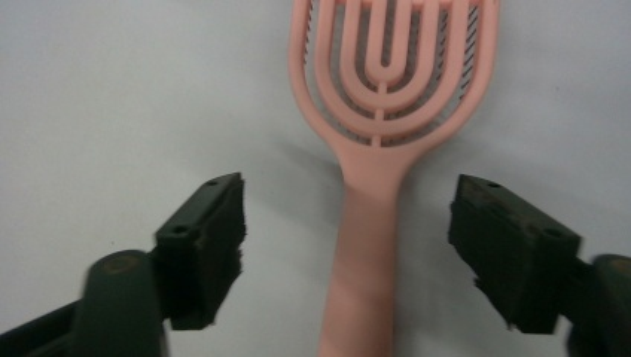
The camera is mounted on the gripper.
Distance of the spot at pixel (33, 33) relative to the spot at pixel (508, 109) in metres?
0.25
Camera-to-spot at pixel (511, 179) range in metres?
0.14
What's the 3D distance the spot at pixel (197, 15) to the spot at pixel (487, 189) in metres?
0.16
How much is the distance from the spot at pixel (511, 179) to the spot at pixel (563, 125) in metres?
0.03
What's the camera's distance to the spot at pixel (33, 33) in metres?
0.18
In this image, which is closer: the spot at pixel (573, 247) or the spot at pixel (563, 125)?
spot at pixel (573, 247)
